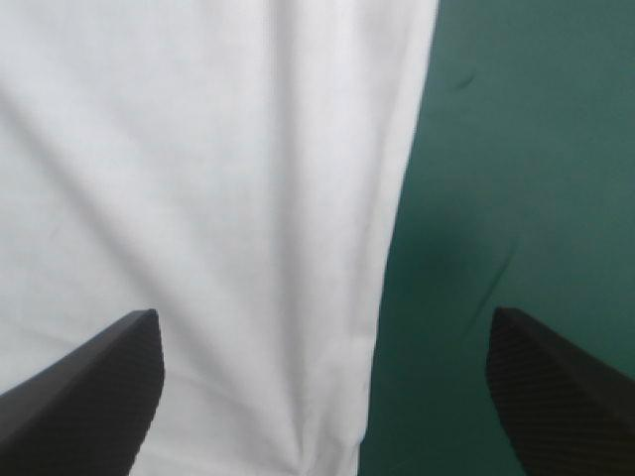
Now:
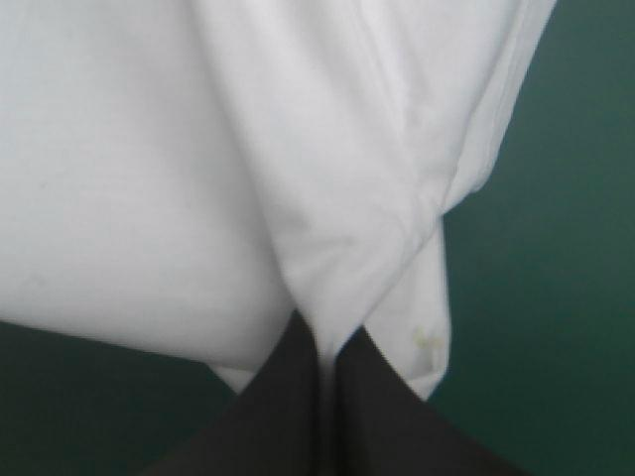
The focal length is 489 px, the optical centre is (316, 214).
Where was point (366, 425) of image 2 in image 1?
on the gripper
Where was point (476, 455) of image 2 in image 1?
on the gripper
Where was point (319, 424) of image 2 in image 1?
on the gripper
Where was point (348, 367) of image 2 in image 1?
on the gripper
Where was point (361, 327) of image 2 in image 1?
on the gripper
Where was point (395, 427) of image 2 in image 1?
on the gripper
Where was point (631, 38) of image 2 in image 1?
out of view
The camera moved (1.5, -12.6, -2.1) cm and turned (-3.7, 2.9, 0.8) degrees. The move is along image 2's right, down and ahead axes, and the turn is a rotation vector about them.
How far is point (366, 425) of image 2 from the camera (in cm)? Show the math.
Same point in image 1: it moves with the camera, so can't triangulate
Depth by eye ≈ 7.2 cm
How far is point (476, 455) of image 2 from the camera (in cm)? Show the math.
Same point in image 1: it moves with the camera, so can't triangulate
Depth by eye ≈ 6.3 cm
